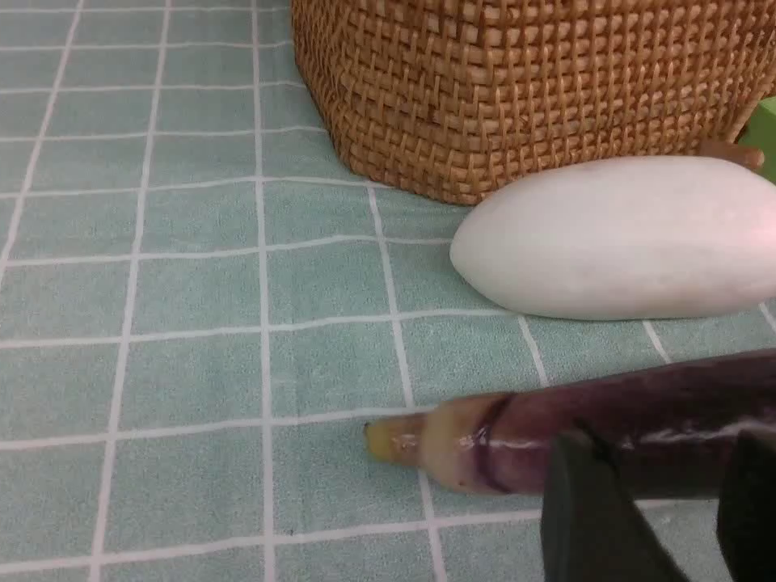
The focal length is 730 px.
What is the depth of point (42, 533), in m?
0.209
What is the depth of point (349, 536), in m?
0.213
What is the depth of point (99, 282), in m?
0.274
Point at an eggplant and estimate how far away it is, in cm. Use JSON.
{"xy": [708, 397], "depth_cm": 21.7}
